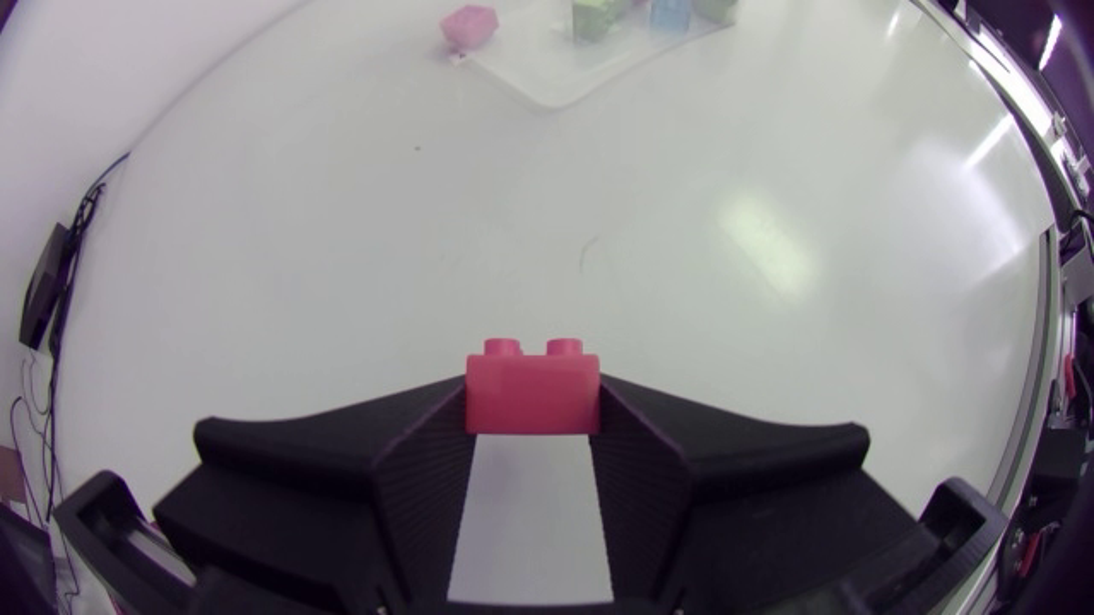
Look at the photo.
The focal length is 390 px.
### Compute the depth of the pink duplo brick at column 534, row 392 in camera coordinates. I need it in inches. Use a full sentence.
The pink duplo brick at column 534, row 392 lies at roughly 3.5 inches from the camera.

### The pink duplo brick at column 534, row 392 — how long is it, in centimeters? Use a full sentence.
Taking its longest dimension, the pink duplo brick at column 534, row 392 measures about 3.1 centimeters.

